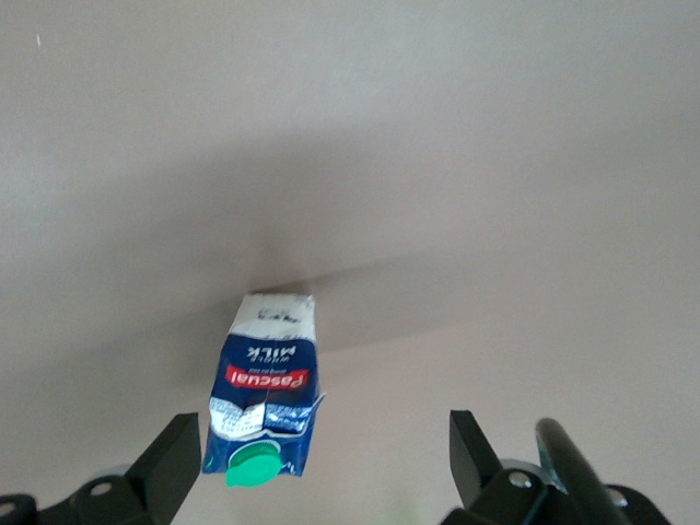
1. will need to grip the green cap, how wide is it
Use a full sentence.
The span of the green cap from edge to edge is 3.2 cm.
